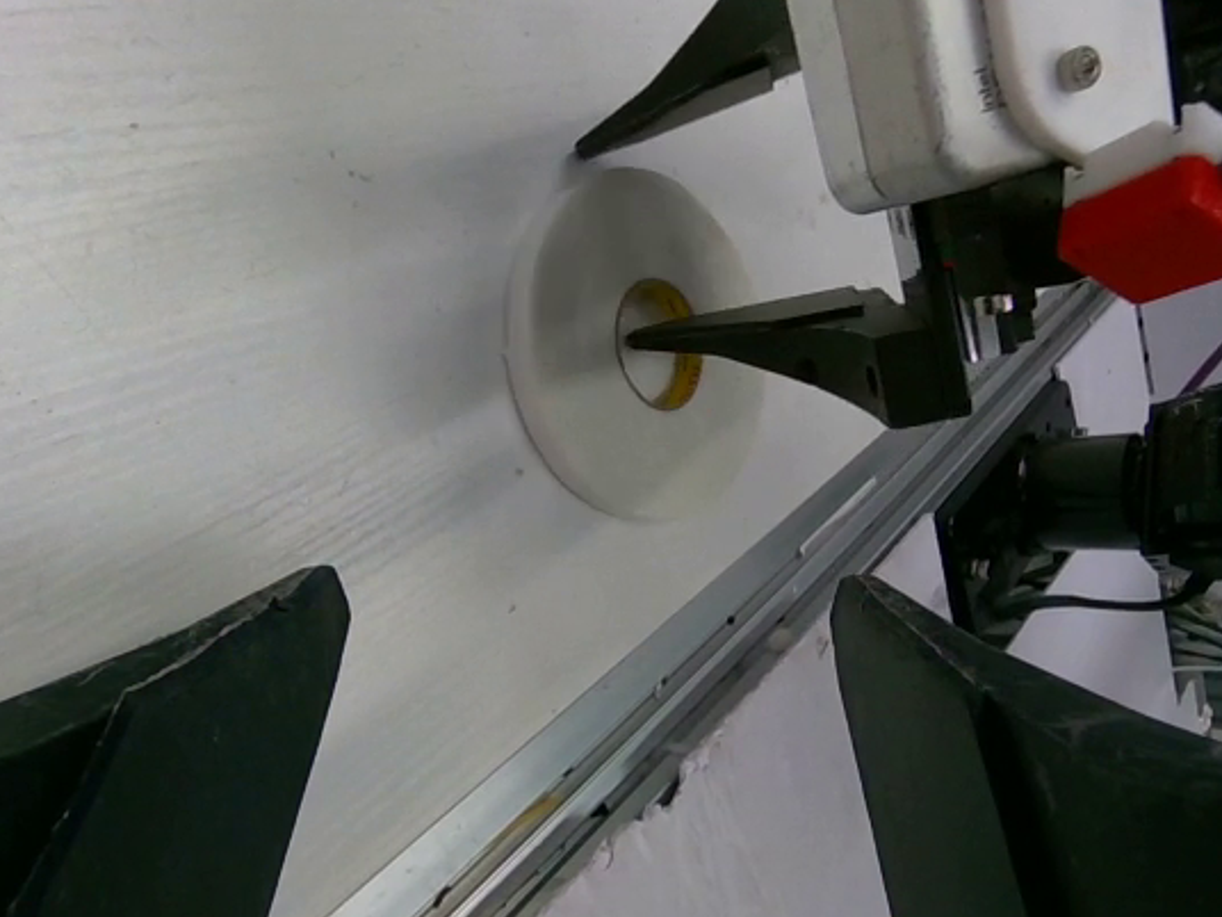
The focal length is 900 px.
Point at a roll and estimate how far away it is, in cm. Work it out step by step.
Location: (589, 391)
Endpoints: (606, 169), (656, 521)
Size in the image = √((656 - 606)² + (521 - 169)²) = 356 px
Real size ≈ 11.1 cm
Distance from the camera = focal length × real size / size in the image = 900 × 11.1 / 356 = 28.1 cm
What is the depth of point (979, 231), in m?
0.173
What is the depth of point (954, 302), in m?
0.179
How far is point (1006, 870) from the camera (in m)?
0.083
